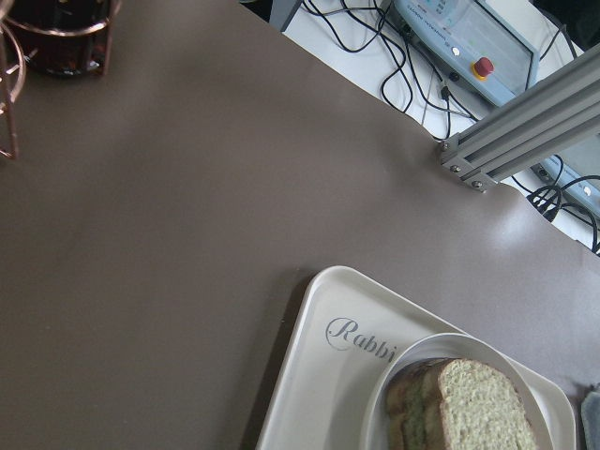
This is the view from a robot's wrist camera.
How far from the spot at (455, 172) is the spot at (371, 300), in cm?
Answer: Roughly 17.9 cm in a straight line.
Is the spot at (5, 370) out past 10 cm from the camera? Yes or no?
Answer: Yes
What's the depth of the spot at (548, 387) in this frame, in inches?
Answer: 16.1 in.
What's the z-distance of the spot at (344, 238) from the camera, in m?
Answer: Approximately 0.346 m.
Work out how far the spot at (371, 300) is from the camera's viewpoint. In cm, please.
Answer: Looks like 33.5 cm.
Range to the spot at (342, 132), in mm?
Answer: Roughly 377 mm from the viewpoint.
